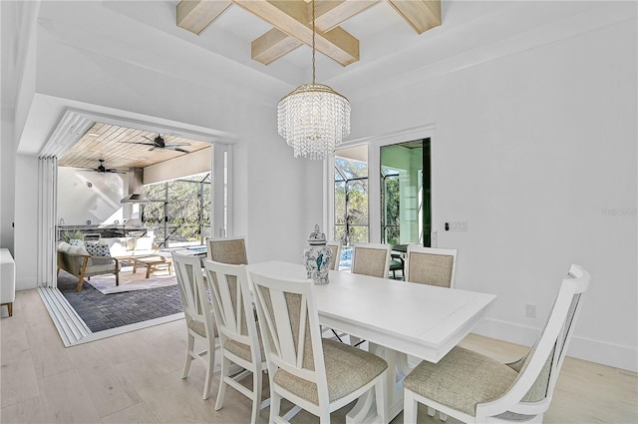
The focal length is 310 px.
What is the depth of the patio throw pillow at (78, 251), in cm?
507.0
